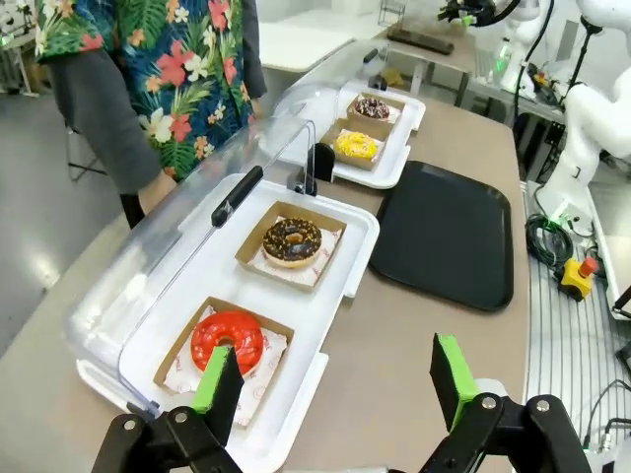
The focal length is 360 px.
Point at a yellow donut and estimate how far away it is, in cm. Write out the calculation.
Pixel: (351, 143)
Endpoints: (335, 141), (377, 148)
Apparent span = sqrt((377 - 335)**2 + (148 - 141)**2) = 43 px
True span ~ 9.1 cm
Distance = focal length * true span / apparent span = 360 * 9.1 / 43 = 76.2 cm
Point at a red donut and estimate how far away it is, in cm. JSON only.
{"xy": [233, 327], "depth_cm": 43.8}
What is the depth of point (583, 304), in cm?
71.1
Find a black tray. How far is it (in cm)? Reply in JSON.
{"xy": [444, 245], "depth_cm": 61.6}
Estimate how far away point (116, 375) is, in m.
0.28
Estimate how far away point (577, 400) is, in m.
0.54
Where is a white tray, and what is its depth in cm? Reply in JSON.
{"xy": [213, 273], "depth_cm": 53.4}
